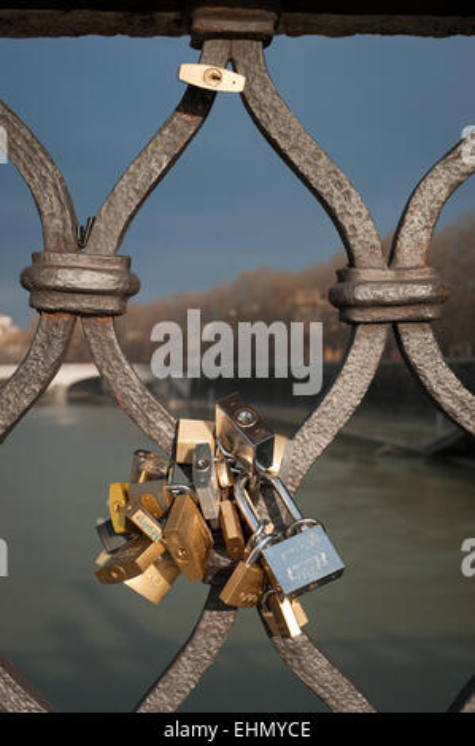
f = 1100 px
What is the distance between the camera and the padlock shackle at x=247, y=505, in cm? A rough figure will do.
75

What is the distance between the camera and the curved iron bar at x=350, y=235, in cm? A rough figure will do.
77

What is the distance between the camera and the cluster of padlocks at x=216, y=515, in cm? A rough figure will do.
74

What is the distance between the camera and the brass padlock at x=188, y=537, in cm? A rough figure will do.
73

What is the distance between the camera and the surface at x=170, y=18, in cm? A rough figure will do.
79

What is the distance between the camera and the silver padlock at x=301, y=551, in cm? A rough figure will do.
72

